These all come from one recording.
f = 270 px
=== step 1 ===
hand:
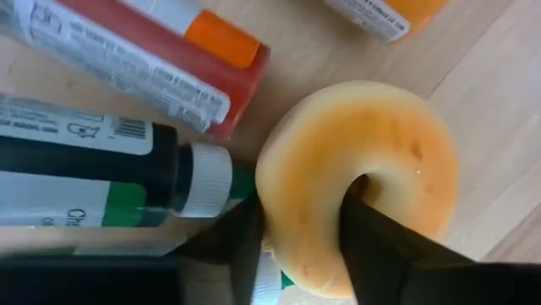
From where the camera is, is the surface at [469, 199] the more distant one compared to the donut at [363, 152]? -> yes
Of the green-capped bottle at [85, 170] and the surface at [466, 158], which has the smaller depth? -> the green-capped bottle at [85, 170]
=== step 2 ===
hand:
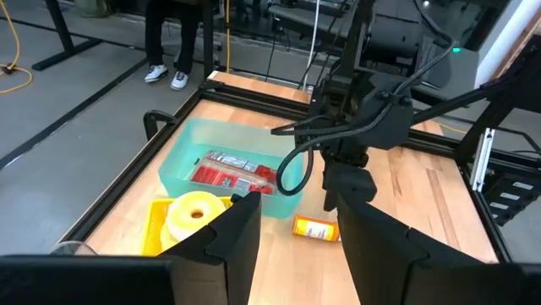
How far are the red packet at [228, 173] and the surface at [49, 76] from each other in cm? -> about 265.4 cm
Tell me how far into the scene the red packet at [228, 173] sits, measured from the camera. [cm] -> about 56.0 cm
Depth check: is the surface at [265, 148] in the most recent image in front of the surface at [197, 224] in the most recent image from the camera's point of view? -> no
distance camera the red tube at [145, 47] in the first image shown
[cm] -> about 7.2 cm
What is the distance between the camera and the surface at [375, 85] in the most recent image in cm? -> about 30.8 cm
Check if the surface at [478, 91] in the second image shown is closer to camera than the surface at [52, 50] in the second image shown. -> yes
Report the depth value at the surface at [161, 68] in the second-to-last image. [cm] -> about 7.4 cm
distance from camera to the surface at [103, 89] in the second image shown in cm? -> about 231.4 cm
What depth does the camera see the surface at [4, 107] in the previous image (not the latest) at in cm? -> about 7.5 cm
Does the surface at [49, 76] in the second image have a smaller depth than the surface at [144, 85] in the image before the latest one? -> no
